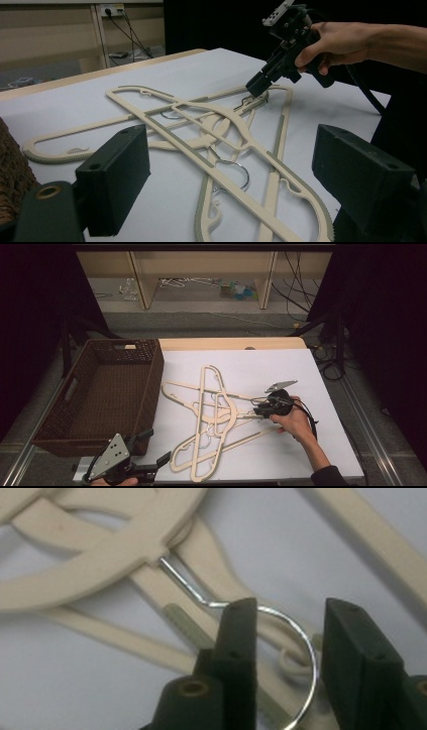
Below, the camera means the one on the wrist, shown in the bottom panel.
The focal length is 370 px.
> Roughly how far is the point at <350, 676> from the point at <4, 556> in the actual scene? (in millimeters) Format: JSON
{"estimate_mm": 161}
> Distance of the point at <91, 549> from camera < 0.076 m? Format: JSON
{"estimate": false}
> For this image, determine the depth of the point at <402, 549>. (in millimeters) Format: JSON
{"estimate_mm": 129}
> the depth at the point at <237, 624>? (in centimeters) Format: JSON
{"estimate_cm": 9.0}
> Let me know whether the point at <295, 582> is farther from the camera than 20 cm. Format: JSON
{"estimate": false}
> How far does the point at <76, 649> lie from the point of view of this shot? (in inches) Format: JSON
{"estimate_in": 5.9}
